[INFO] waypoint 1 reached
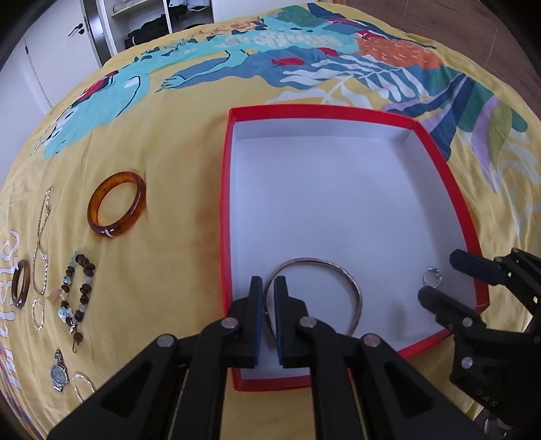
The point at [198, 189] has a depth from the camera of 0.17 m.
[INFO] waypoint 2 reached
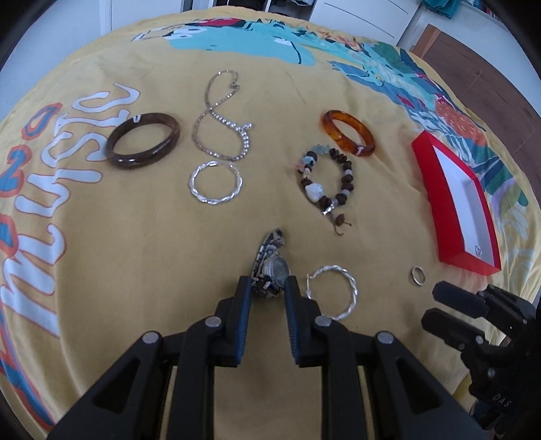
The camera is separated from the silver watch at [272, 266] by 0.13 m.
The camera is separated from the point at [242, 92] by 0.21 m.
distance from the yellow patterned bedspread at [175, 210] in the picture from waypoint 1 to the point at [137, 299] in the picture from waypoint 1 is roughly 0.08 m
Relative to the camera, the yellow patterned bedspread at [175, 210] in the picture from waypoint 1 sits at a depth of 0.16 m.
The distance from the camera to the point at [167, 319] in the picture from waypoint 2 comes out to 0.10 m.
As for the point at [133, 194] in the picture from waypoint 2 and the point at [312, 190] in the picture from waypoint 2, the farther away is the point at [312, 190] in the picture from waypoint 2.
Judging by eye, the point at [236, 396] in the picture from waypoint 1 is 0.10 m from the camera.
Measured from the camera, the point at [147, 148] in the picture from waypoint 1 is 0.20 m away.
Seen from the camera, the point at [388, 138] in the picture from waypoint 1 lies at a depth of 0.19 m.
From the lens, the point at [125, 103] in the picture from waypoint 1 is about 0.26 m away.
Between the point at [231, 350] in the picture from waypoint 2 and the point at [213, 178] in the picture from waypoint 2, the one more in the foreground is the point at [231, 350] in the picture from waypoint 2.
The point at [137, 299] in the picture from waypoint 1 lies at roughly 0.13 m from the camera.
